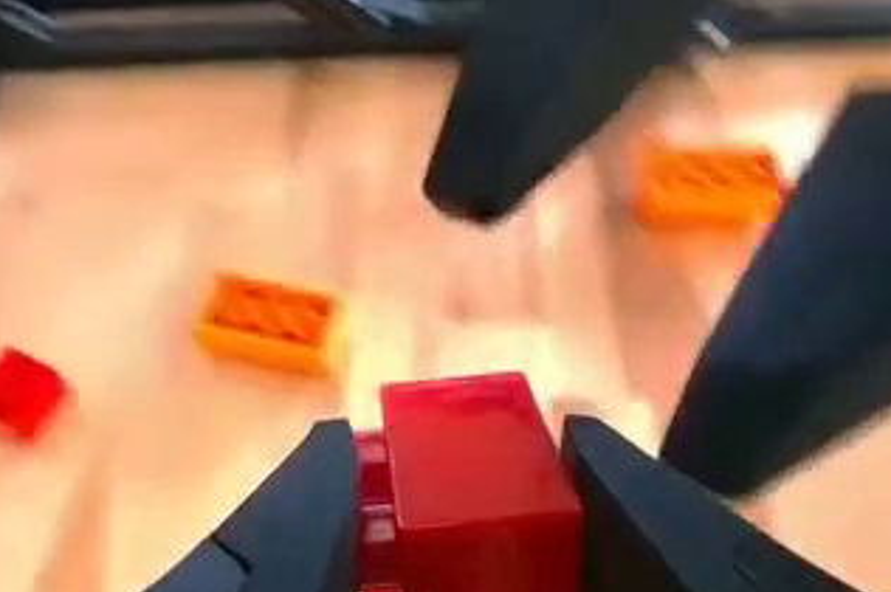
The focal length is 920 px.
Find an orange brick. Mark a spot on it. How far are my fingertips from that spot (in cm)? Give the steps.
Where the fingertips would meet: at (457, 459), depth ≈ 10.9 cm
Orange brick: at (272, 325), depth ≈ 41.0 cm
Ahead = object depth - fingertip depth = 41.0 - 10.9 = 30.1 cm
Right of the fingertips ≈ -5.4 cm
Down from the fingertips ≈ -0.9 cm
Total distance = √(ahead² + right² + down²) = √(30.1² + (-5.4)² + (-0.9)²) = 30.6 cm
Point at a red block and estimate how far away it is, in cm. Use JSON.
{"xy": [472, 508], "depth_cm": 9.3}
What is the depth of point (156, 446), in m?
0.40
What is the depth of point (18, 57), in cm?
54.5
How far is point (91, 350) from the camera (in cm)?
43.4
